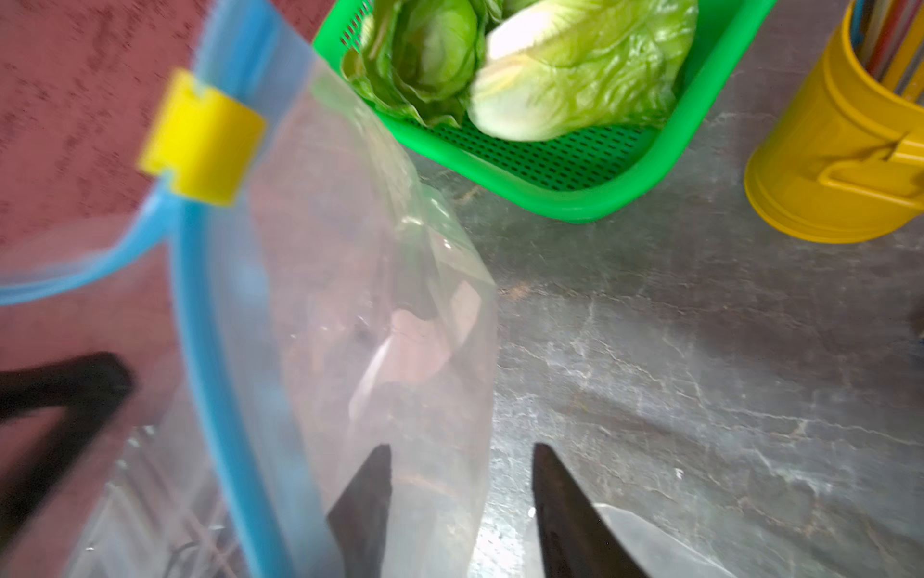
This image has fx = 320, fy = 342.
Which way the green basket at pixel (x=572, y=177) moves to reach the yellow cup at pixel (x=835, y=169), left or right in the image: right.
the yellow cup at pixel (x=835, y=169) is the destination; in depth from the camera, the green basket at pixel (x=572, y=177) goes closer
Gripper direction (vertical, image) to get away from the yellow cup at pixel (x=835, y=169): down.
